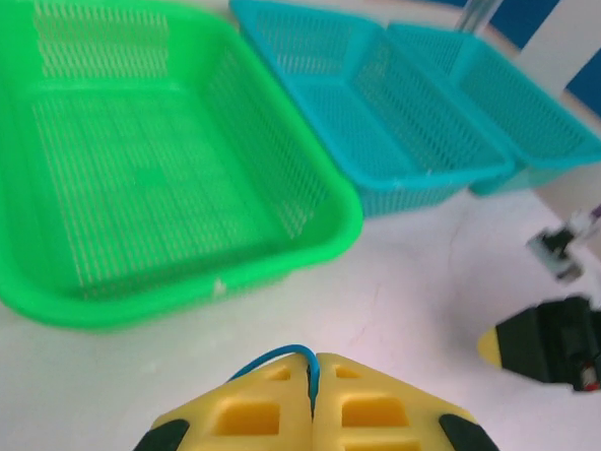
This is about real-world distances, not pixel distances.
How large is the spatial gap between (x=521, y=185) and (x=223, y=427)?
65.6 centimetres

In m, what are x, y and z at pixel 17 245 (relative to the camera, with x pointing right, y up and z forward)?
(-0.180, -0.013, 0.255)

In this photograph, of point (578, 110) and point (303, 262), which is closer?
point (303, 262)

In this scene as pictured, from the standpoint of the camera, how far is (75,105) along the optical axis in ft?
1.417

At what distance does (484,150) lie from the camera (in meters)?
0.495

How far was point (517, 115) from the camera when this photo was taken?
2.355ft

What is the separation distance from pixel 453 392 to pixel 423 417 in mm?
351

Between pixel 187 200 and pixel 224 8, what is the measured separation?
33.5 cm

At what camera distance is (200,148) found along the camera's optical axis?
0.452 meters

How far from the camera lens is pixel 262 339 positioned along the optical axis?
0.339m

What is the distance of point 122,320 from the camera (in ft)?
0.724

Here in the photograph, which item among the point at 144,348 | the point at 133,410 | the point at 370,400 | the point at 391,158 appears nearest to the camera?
the point at 370,400

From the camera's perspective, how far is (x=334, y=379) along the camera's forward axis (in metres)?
0.077

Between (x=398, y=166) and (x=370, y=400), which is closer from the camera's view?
(x=370, y=400)

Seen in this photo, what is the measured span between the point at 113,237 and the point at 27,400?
0.137 m

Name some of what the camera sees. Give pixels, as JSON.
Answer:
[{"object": "thin blue cable", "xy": [276, 352]}]

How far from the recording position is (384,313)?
1.307ft

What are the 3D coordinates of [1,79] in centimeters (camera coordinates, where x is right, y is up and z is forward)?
(-29.0, 14.1, 38.9)
